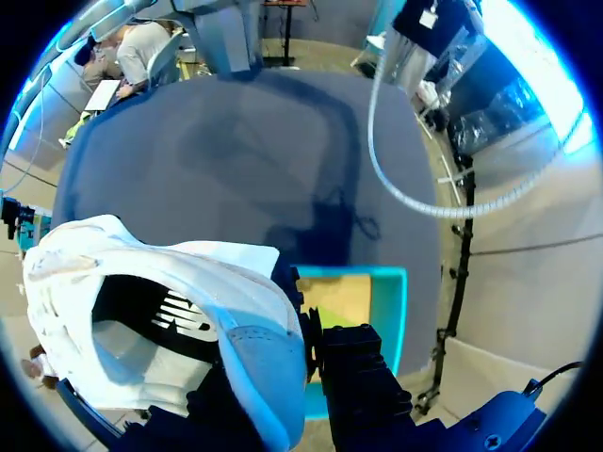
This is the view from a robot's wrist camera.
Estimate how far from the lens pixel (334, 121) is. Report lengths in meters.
Around 0.500m.
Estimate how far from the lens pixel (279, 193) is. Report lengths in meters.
Around 0.456m.
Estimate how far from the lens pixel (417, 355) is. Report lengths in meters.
Around 0.419m.
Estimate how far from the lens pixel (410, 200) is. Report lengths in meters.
Around 0.479m.
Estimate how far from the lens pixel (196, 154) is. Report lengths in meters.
Around 0.456m.
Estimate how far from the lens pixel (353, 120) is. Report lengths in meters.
Around 0.507m.
